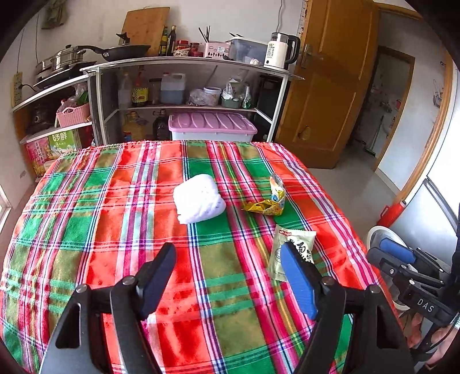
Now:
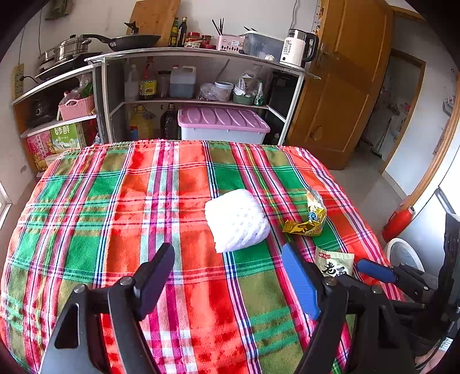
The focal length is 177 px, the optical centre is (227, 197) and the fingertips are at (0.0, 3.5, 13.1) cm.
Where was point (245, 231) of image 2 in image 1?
[202, 205]
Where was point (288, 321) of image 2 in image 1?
[243, 287]
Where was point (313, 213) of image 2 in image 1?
[275, 195]
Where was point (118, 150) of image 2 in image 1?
[110, 150]
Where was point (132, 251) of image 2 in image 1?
[116, 225]
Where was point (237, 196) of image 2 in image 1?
[199, 179]
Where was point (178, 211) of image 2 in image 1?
[155, 195]
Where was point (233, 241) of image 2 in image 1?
[192, 214]
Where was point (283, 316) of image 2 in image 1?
[238, 282]
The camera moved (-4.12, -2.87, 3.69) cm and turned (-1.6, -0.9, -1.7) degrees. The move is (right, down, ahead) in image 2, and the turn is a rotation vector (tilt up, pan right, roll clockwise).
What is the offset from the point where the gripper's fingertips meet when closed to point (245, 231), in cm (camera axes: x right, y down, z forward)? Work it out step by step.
Same point in image 1: (202, 205)
Lens distortion: small
Without the rotation = (202, 205) rotated by (1.6, 0.9, 1.7) degrees = (205, 199)
Disparity in x = 205 - 245 = -40 px
Pixels from centre = 205 - 227 = -22 px
Depth = (focal length * move right - pixels from centre * move ahead) / disparity = (177 * (-4.12) - (-22) * 3.69) / (-40) = (-729.24 - (-81.18)) / (-40) = -648.06 / (-40) = 16.2 cm
Right of the camera = (x - centre x) * depth / focal length = (245 - 227) * 16.2 / 177 = 1.6 cm
Down from the camera = (y - centre y) * depth / focal length = (231 - 197) * 16.2 / 177 = 3.1 cm
From the fingertips = (right, down, depth) - fingertips = (1.6, 3.1, 16.2) - (0.0, 3.5, 13.1) = (1.6, -0.4, 3.1) cm
Is that point where the fingertips would close? no
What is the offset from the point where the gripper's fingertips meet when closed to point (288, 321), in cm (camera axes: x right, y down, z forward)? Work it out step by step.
Same point in image 1: (243, 287)
Lens distortion: too large to triangulate
Depth by eye ~ 13.0 cm
Right of the camera ~ 5.8 cm
Down from the camera ~ 11.7 cm
From the fingertips = (right, down, depth) - fingertips = (5.8, 11.7, 13.0) - (0.0, 3.5, 13.1) = (5.8, 8.2, -0.1) cm
Is that point where the fingertips would close? no
